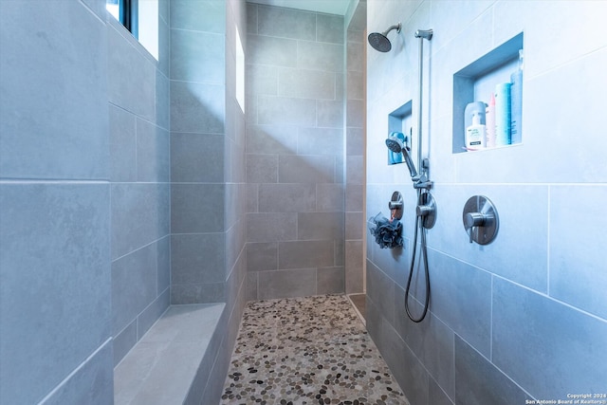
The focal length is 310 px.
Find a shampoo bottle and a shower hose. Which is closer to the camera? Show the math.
Shampoo bottle: at (516, 102), depth ≈ 92.2 cm
Shower hose: at (423, 259), depth ≈ 127.6 cm
Depths: 92.2 < 127.6
Answer: shampoo bottle
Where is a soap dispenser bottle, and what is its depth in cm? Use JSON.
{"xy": [475, 134], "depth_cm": 103.5}
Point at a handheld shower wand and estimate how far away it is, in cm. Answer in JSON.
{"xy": [402, 150], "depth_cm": 127.6}
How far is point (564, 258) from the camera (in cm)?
75.8
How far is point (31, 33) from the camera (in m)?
0.474
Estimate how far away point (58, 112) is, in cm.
50.9
